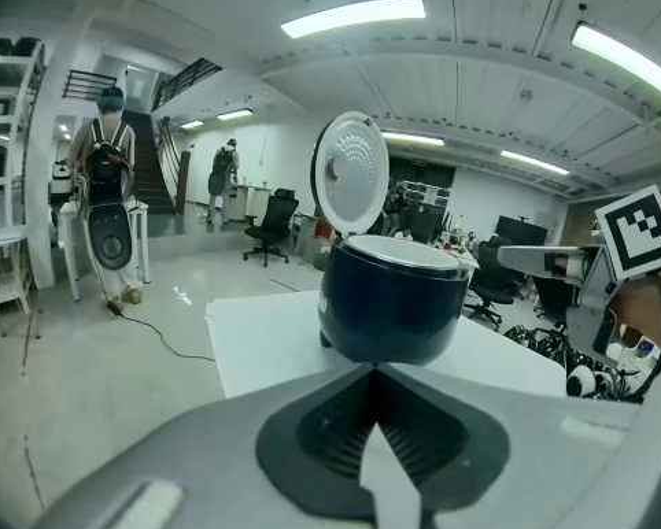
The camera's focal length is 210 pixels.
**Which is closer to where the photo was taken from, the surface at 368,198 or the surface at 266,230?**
The surface at 368,198.

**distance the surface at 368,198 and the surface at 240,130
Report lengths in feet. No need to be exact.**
17 ft.

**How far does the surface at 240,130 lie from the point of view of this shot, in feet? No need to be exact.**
14 ft.

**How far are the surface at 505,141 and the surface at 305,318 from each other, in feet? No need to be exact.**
14 ft.

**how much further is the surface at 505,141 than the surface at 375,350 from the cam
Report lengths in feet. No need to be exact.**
7 ft.

